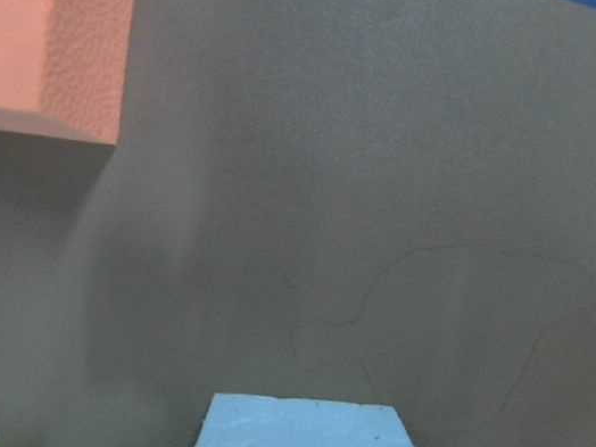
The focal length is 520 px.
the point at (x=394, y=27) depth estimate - 17.9 cm.
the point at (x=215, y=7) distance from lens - 17.7 cm.
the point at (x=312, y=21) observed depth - 17.8 cm.
